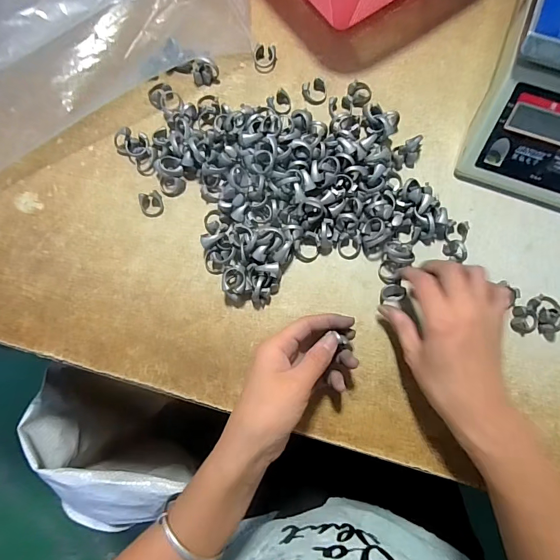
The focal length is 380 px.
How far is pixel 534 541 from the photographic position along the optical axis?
267 millimetres

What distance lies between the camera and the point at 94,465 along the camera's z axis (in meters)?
0.609

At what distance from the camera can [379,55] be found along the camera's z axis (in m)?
0.426

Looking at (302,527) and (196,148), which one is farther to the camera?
(196,148)

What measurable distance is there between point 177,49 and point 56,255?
0.250m

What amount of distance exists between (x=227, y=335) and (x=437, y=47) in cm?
38.9

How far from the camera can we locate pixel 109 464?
24.83 inches

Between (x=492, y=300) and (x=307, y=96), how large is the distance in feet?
0.908

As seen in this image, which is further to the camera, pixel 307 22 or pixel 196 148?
pixel 307 22

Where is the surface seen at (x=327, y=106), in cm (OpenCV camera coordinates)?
(5.0, -18.4, 40.8)

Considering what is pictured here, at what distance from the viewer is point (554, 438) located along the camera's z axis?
0.331 metres

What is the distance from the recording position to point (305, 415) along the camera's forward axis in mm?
334

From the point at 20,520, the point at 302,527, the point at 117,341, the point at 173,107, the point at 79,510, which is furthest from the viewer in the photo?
the point at 20,520

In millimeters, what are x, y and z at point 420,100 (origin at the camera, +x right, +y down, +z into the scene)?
(151, -193, 413)

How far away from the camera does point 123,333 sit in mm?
358

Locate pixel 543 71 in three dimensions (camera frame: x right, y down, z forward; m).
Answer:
(0.219, -0.174, 0.320)

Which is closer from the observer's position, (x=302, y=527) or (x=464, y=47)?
(x=302, y=527)

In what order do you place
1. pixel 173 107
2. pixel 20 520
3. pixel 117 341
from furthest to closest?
pixel 20 520 → pixel 173 107 → pixel 117 341

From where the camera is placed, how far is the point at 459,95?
1.357 feet

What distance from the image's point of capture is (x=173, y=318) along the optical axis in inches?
14.18

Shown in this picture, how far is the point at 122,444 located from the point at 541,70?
2.802 ft

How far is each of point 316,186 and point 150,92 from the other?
211 millimetres

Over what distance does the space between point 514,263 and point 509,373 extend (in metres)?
0.105
